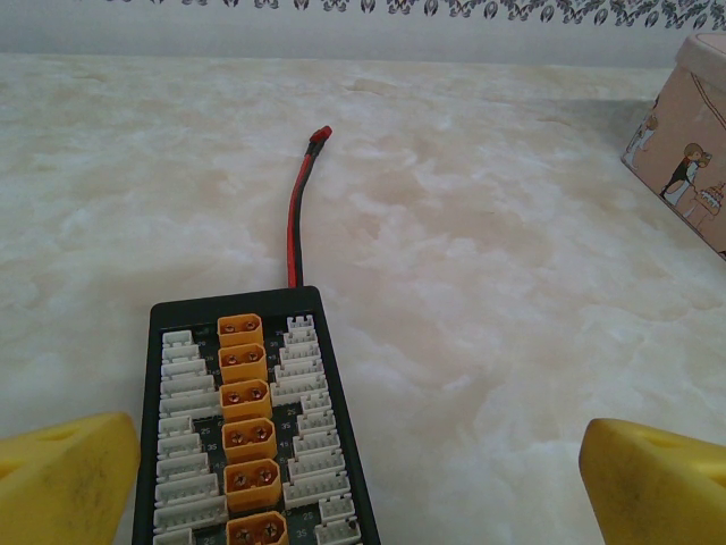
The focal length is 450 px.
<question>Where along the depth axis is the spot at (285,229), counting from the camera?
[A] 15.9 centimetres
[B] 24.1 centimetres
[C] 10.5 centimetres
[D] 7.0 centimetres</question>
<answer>B</answer>
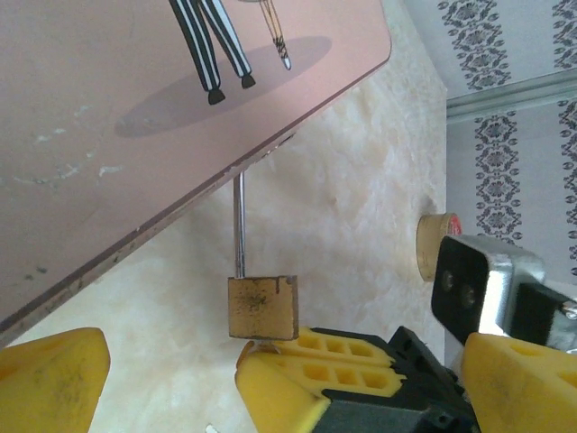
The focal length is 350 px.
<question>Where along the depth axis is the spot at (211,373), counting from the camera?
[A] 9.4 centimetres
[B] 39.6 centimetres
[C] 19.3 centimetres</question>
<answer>C</answer>
